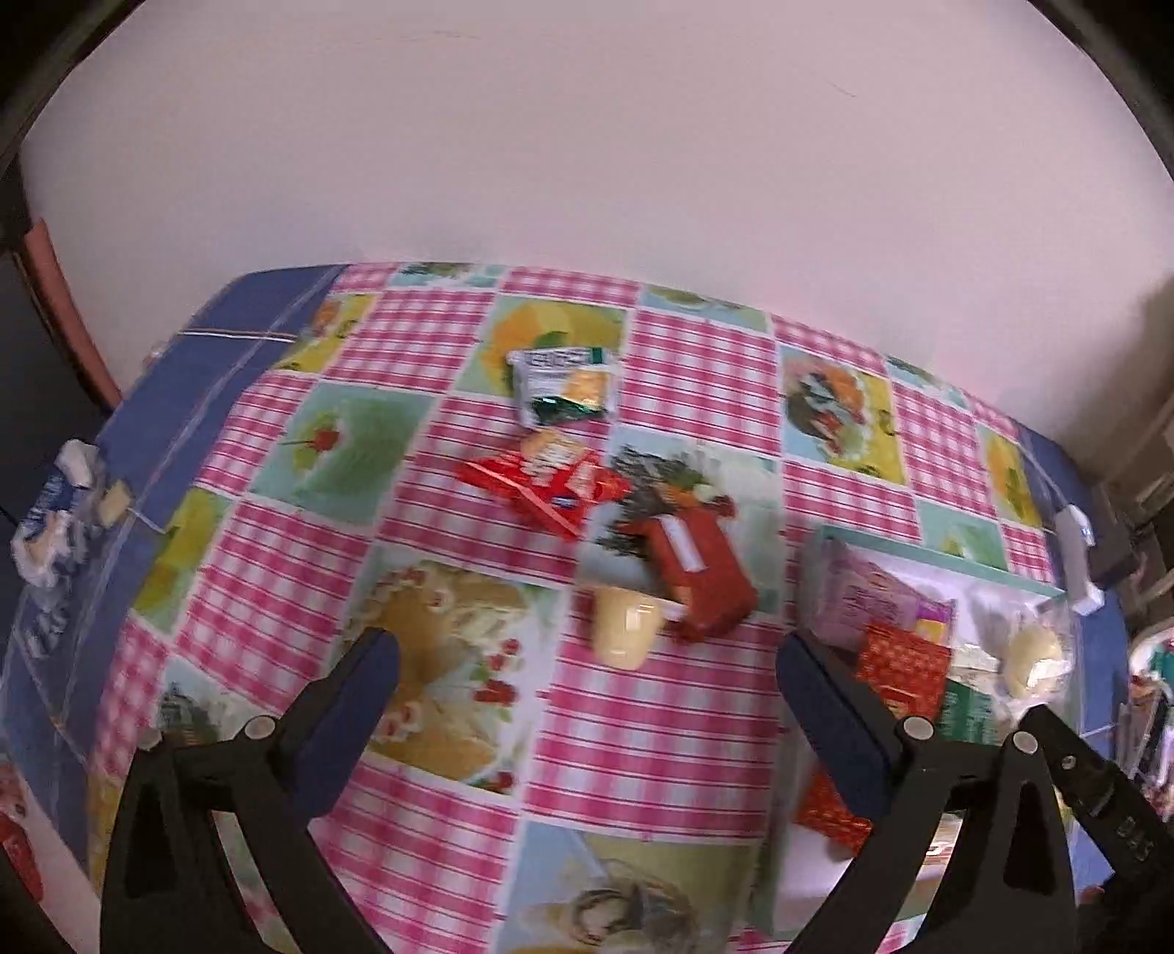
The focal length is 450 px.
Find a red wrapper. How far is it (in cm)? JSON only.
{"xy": [552, 478], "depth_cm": 22.2}
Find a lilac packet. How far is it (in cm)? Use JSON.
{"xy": [858, 594], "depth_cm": 20.6}
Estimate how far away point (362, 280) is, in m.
0.39
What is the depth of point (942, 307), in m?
0.30
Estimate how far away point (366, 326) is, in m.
0.36
